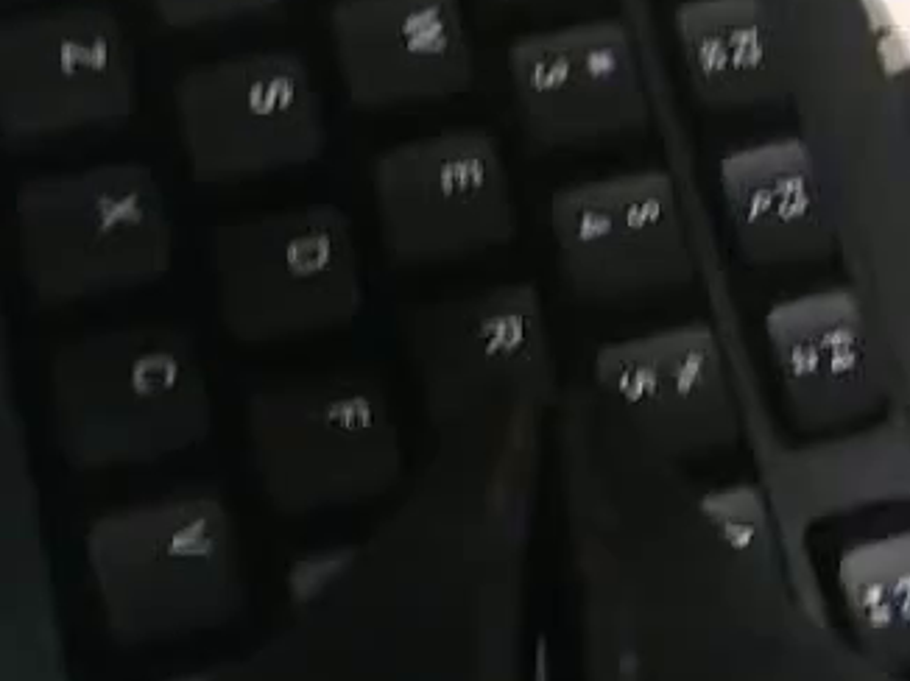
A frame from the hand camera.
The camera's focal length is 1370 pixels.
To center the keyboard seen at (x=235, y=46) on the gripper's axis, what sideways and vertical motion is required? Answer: left: 1.4 inches / up: 1.3 inches
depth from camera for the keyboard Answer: approximately 6.2 inches
